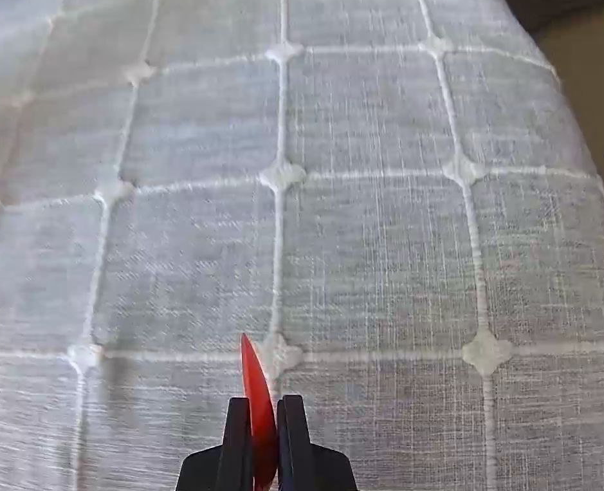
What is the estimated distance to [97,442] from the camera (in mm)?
148

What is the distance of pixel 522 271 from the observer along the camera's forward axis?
16.0 cm

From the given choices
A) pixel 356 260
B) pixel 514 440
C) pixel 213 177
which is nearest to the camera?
pixel 514 440

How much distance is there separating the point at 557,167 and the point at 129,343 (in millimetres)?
188

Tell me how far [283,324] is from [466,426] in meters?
0.072

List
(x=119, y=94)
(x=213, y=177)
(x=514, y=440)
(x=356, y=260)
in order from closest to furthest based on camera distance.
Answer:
(x=514, y=440), (x=356, y=260), (x=213, y=177), (x=119, y=94)

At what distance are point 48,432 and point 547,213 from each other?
0.214 metres

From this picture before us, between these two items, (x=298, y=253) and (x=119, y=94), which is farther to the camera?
(x=119, y=94)

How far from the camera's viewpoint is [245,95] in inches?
8.08

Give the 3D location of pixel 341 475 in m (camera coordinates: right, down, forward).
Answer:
(0.008, 0.043, 0.079)

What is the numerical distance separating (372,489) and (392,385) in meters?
0.035

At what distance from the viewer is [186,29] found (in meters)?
0.228

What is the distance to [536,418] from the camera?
138 millimetres

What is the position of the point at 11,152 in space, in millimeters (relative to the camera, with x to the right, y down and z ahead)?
(-151, -52, 208)

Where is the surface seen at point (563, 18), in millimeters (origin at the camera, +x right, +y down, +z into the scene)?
(440, -381, 621)

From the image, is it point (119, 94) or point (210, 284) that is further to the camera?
point (119, 94)

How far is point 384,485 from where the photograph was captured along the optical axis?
135mm

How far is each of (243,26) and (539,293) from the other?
18.9 centimetres

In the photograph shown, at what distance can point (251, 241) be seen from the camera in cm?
17.6

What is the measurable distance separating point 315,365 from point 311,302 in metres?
0.023

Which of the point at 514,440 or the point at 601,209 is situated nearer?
the point at 514,440

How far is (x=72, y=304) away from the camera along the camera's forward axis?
172 mm

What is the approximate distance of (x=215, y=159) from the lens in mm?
193
